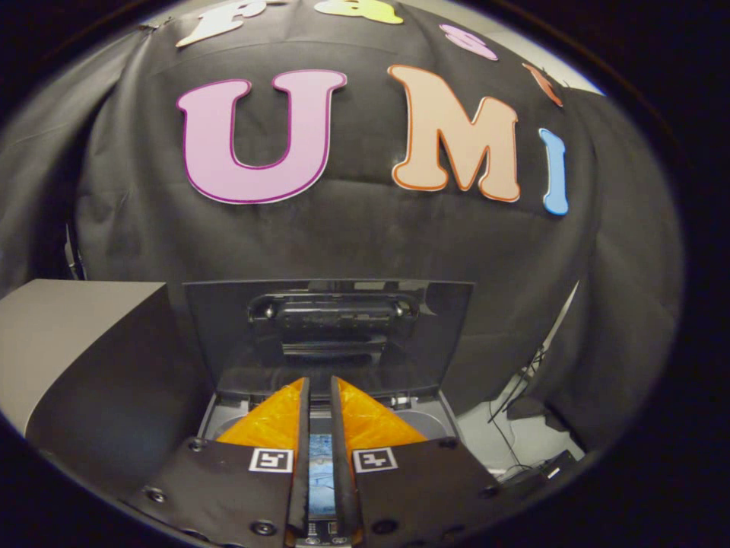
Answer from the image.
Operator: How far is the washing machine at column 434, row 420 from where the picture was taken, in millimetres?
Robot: 321 millimetres
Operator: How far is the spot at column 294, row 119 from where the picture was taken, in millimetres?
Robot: 327 millimetres
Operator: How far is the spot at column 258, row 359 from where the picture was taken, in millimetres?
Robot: 309 millimetres
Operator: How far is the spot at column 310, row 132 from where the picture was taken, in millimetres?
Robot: 346 millimetres
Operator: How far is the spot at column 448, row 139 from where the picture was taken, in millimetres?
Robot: 392 millimetres
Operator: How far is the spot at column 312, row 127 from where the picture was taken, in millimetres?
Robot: 342 millimetres
